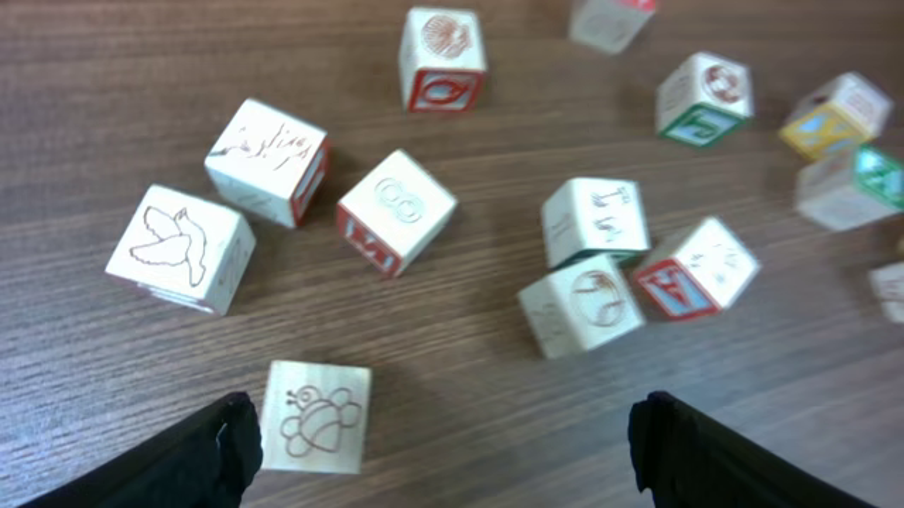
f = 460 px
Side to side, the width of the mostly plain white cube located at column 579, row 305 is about four centimetres.
